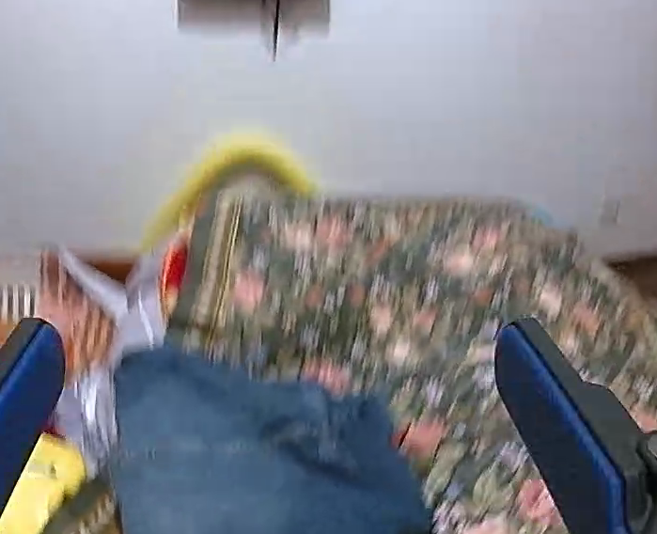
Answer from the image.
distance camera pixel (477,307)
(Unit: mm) Maybe 784 millimeters.
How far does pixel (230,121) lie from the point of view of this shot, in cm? It's roughly 156.4 centimeters from the lens.
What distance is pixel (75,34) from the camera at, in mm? Pixel (75,34) sits about 1378 millimeters away.
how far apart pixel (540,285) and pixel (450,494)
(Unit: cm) That's roughly 40.2 centimeters.
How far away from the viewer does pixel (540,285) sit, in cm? Its depth is about 80.3 centimeters.
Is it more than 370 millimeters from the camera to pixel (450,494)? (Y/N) Y.
